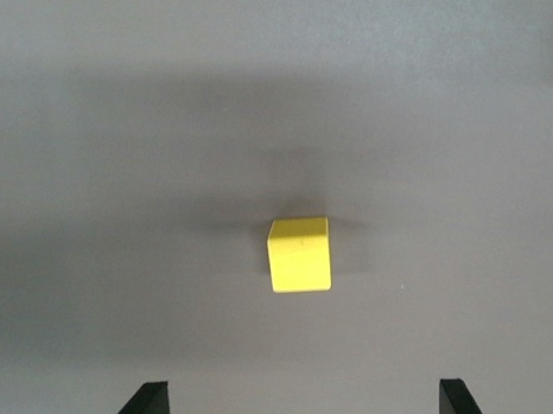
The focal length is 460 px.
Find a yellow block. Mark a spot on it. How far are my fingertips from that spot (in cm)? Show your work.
Where the fingertips would meet: pixel (304, 388), depth ≈ 16.4 cm
Yellow block: pixel (299, 240), depth ≈ 37.7 cm
Forward = object depth - fingertip depth = 37.7 - 16.4 = 21.3 cm
Right of the fingertips ≈ -1.8 cm
Down from the fingertips ≈ -4.4 cm
Straight-line distance = sqrt(forward^2 + right^2 + down^2) = sqrt(21.3^2 + (-1.8)^2 + (-4.4)^2) = 21.8 cm
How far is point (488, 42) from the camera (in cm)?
36.9
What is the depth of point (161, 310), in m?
0.447
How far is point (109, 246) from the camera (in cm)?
42.3
